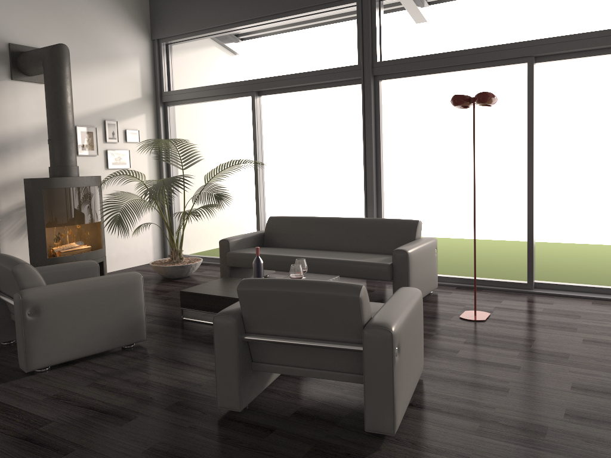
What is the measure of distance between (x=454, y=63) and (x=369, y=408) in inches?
151

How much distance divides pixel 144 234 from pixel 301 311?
517cm

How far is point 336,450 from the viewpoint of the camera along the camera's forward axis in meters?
2.36

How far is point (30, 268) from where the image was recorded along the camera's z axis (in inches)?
136

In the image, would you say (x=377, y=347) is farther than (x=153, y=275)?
No

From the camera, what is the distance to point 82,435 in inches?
101

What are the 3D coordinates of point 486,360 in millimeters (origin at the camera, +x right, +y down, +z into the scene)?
(1153, 968, 3367)

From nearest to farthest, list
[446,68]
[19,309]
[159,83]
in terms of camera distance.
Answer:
[19,309] → [446,68] → [159,83]

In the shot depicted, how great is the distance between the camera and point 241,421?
2.66 metres

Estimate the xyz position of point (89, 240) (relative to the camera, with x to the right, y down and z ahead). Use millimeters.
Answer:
(-2453, 358, 6013)

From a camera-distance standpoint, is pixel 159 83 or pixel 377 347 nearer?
pixel 377 347

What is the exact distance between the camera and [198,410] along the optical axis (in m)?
2.80

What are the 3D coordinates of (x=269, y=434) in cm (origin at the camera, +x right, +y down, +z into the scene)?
(-17, 108, 252)

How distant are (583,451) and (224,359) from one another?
169cm

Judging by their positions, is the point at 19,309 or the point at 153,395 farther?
the point at 19,309

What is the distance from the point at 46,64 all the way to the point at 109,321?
3.13 metres

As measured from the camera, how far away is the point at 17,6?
5.69 m

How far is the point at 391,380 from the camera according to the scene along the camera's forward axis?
94.0 inches

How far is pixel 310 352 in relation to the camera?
2637mm

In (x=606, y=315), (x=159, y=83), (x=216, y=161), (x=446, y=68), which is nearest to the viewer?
(x=606, y=315)

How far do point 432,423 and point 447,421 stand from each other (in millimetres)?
75

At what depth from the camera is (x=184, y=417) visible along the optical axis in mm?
2727

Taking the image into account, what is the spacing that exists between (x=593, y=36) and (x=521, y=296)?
2390mm
